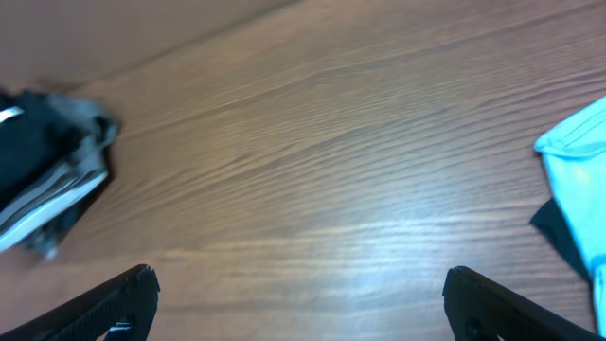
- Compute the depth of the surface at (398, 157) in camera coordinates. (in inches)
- 14.1 in
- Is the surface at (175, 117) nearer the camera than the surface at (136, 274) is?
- no
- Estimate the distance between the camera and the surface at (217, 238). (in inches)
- 16.2 in
